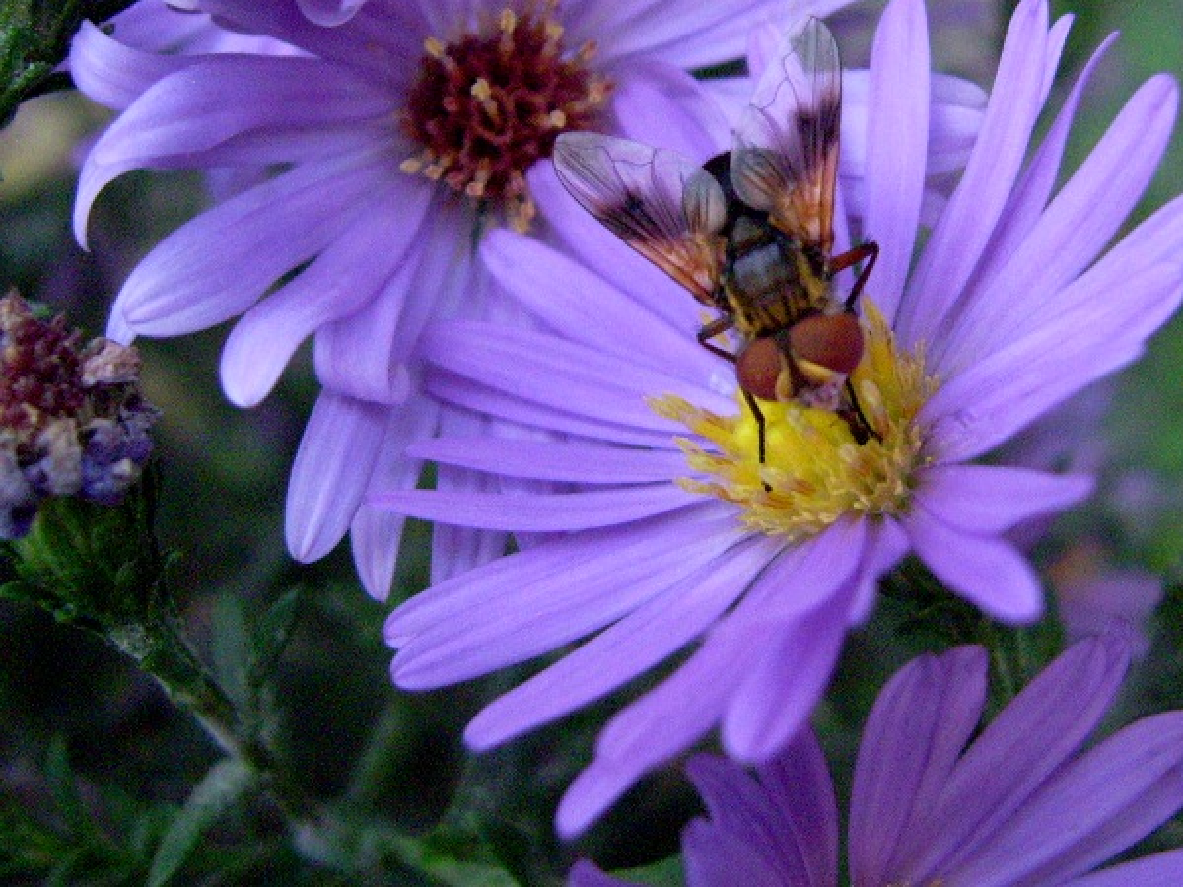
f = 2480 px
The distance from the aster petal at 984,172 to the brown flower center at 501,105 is 0.023 meters.
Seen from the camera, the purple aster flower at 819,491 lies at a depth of 0.099 meters.
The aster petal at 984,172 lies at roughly 0.093 meters from the camera.
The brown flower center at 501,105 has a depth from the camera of 0.105 meters.
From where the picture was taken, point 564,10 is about 0.105 meters away.
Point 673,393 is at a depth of 0.102 meters.
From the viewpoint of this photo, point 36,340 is 0.088 meters away.
